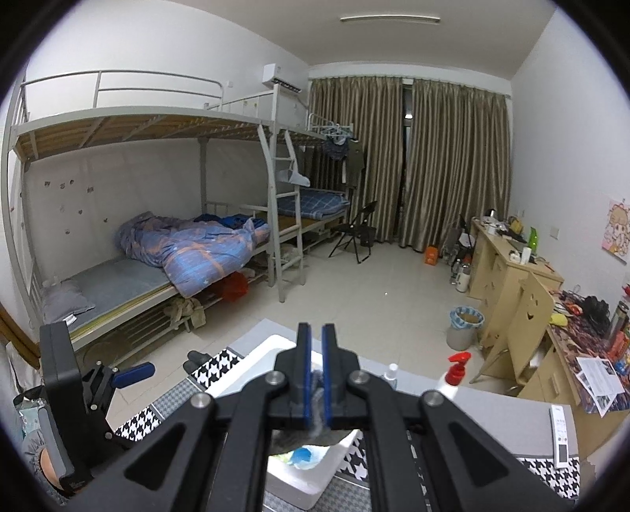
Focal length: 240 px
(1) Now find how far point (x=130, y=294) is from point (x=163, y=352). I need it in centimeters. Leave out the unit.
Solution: 49.2
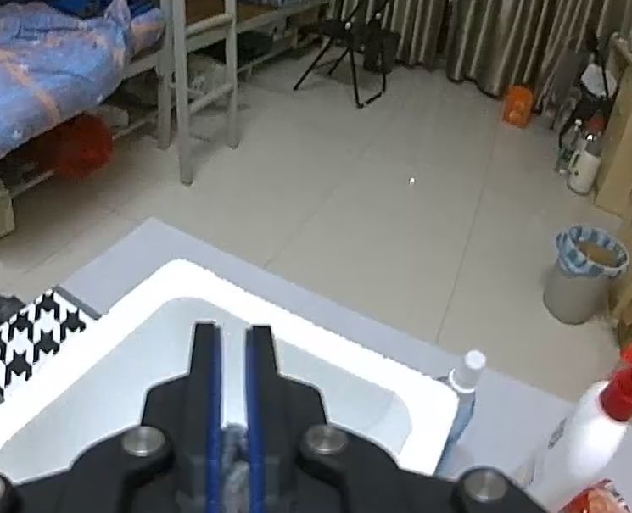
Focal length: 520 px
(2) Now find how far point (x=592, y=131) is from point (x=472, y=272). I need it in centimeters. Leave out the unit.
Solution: 138.5
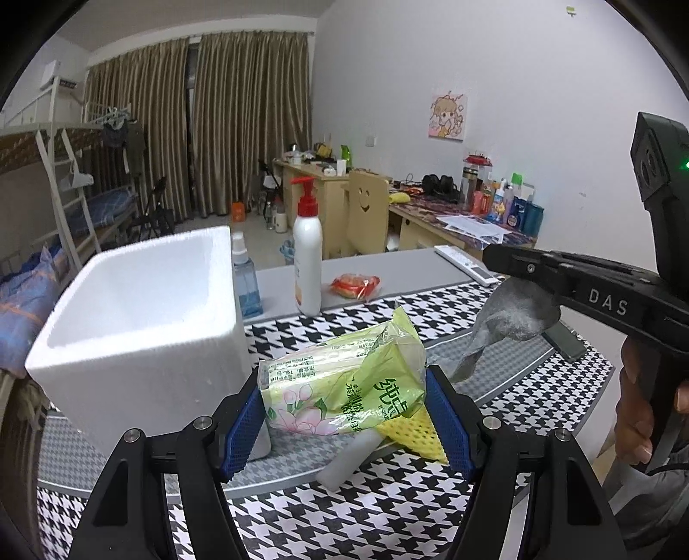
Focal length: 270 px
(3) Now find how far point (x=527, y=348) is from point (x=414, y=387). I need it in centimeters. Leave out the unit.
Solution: 37.6
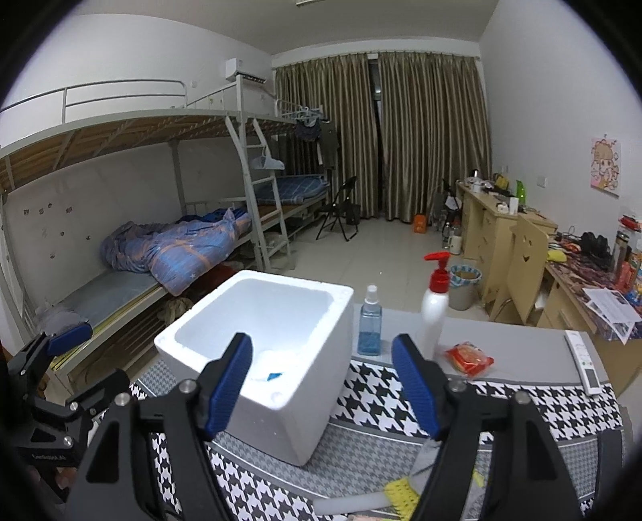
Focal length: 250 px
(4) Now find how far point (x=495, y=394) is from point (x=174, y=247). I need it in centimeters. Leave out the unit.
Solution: 157.0
